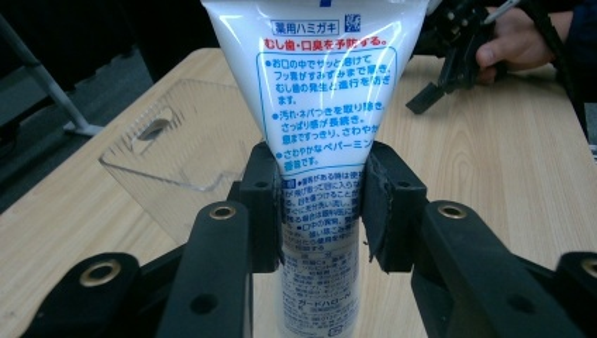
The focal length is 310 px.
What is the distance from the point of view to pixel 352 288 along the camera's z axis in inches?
4.62

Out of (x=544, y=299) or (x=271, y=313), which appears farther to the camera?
(x=271, y=313)

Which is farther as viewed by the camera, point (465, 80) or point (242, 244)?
point (465, 80)

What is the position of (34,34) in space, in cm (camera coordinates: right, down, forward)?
(-134.7, -68.8, 154.8)

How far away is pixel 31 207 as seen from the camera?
34.7 cm

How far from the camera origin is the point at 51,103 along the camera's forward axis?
1.681 metres

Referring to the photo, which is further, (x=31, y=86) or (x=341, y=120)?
(x=31, y=86)

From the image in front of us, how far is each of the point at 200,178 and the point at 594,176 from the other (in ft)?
1.268

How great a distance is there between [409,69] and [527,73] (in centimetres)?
15.6

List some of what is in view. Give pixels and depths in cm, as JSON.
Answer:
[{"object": "white toothpaste tube", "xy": [324, 133], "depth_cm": 9.0}]

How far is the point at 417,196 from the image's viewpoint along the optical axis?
0.257ft

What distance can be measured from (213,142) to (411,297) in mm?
230

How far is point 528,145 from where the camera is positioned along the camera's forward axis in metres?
0.329

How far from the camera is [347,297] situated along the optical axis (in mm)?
116

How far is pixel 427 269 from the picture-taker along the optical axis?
2.99 inches

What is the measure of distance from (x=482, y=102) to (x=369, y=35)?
377 mm

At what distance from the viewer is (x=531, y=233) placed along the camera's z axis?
0.258 m

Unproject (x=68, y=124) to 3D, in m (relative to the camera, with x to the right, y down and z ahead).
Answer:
(-1.149, -0.223, 1.511)
